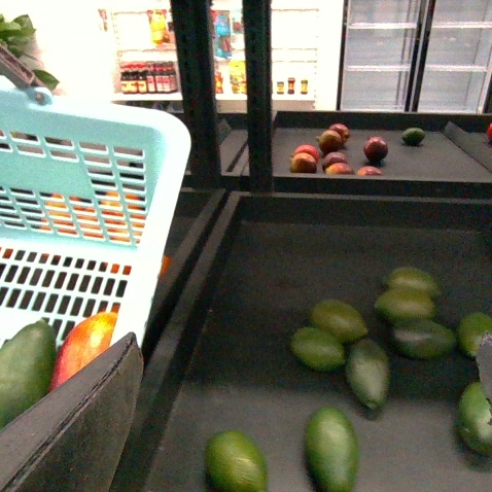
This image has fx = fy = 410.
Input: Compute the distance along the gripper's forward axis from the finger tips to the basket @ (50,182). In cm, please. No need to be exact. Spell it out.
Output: Twenty-nine centimetres
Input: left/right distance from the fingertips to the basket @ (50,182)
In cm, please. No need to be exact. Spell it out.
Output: Left by twenty-one centimetres
